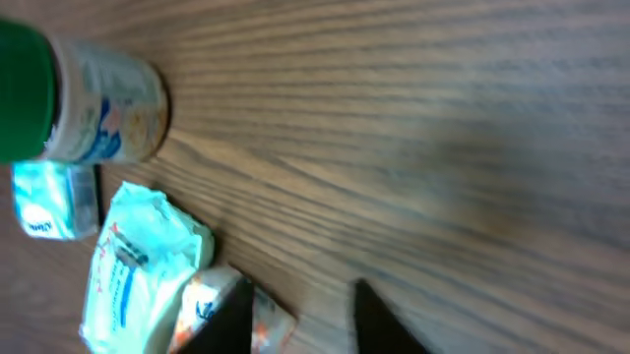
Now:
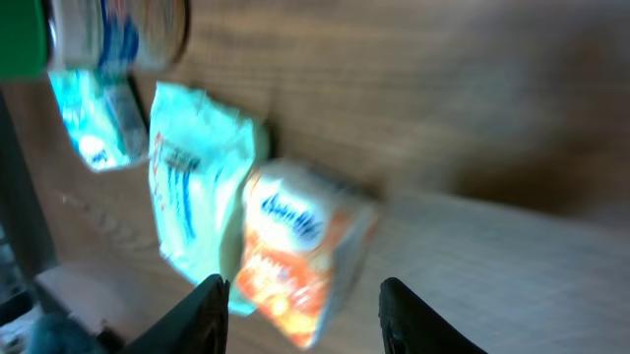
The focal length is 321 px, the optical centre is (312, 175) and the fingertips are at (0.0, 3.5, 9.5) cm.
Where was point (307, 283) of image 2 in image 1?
out of view
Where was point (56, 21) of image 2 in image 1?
[58, 131]
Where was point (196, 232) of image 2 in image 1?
[127, 322]
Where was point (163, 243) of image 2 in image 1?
[86, 322]
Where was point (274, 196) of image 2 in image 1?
[209, 303]
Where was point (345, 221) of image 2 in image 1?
[265, 332]
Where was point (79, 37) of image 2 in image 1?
[71, 144]
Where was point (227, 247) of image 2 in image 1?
[155, 342]
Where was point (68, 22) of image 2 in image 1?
[67, 133]
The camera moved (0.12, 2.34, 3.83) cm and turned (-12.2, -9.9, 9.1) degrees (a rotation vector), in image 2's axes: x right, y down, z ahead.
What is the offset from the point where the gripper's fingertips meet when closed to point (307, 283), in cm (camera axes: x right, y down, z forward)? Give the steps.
Match in image 1: out of view, so can't triangulate
Depth by eye ≈ 12.7 cm
Right of the camera = (x − centre x) × depth ÷ focal length = (307 − 312) × 12.7 ÷ 321 = -0.2 cm
Down from the camera = (y − centre y) × depth ÷ focal length = (283 − 175) × 12.7 ÷ 321 = 4.3 cm
From the fingertips = (right, down, depth) − fingertips = (-0.2, 4.3, 12.7) − (0.0, 3.5, 9.5) = (-0.2, 0.8, 3.2) cm
Between the fingers? no
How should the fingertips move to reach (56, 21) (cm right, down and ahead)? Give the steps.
Match in image 1: (58, 131)
Lens distortion: small
With the camera's turn undone = (58, 131) rotated by (12.2, 9.9, -9.1) degrees = (122, 102)
Disparity in y = 102 − 21 = 81 px
Pixels from centre = 102 − 175 = -73 px
Depth = (focal length × move down − pixels from centre × move ahead) ÷ disparity = (321 × 2.34 − (-73) × 3.83) ÷ 81 = (751.14 − (-279.59)) ÷ 81 = 1030.73 ÷ 81 = 12.7 cm
Right of the camera ≈ -10.3 cm
Down from the camera ≈ -6.2 cm
From the fingertips = (right, down, depth) − fingertips = (-10.3, -6.2, 12.7) − (0.0, 3.5, 9.5) = (-10.3, -9.7, 3.2) cm
Between the fingers? no
